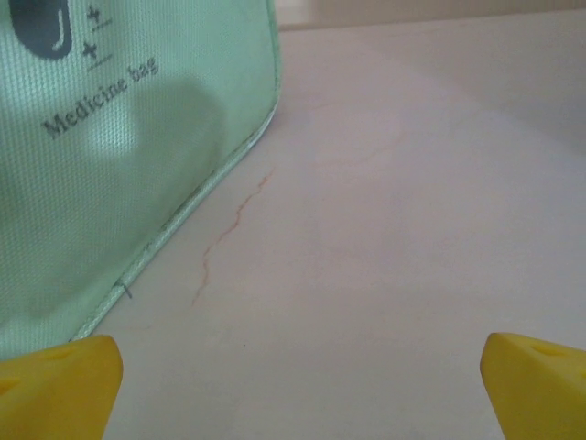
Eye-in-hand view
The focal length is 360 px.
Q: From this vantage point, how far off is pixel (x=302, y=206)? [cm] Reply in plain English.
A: Relative to the camera, pixel (x=302, y=206) sits at a depth of 21.3 centimeters.
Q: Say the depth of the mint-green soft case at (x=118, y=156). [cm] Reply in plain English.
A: The camera sees the mint-green soft case at (x=118, y=156) at a depth of 14.9 centimeters.
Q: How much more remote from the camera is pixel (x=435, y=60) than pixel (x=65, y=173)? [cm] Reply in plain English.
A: The depth of pixel (x=435, y=60) minus the depth of pixel (x=65, y=173) comes out to 18.0 centimeters.
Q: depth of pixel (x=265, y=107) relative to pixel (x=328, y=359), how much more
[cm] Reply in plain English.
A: Along the optical axis, pixel (x=265, y=107) is offset behind pixel (x=328, y=359) by 8.9 centimeters.
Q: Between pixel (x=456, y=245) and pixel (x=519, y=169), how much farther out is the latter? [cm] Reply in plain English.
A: From the viewpoint, pixel (x=519, y=169) is farther than pixel (x=456, y=245) by approximately 3.0 centimeters.
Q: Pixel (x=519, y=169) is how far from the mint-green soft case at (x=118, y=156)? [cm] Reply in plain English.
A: From the mint-green soft case at (x=118, y=156) to pixel (x=519, y=169) it is 21.8 centimeters.
